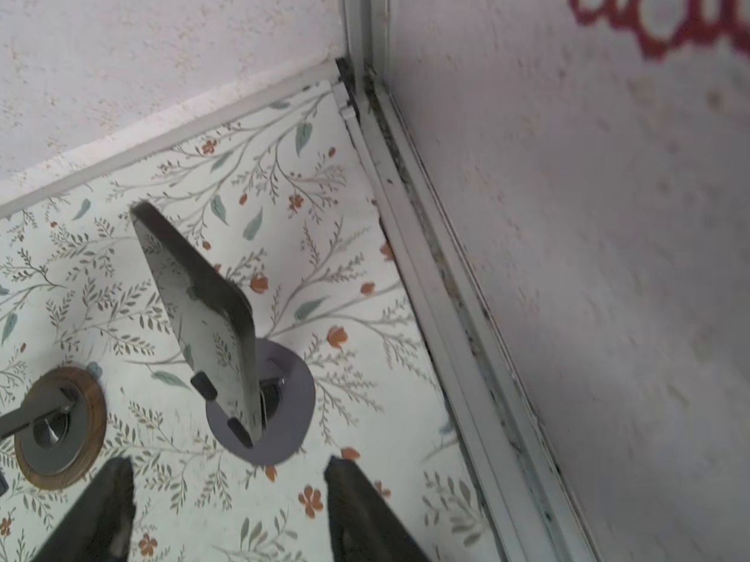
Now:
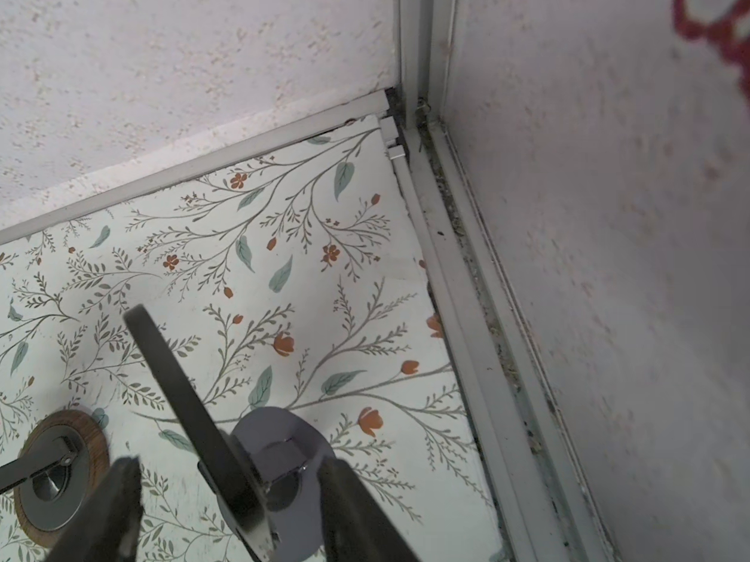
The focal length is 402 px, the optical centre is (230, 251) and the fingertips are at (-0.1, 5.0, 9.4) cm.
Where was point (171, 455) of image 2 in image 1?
[163, 392]
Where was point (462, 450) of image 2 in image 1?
[413, 348]
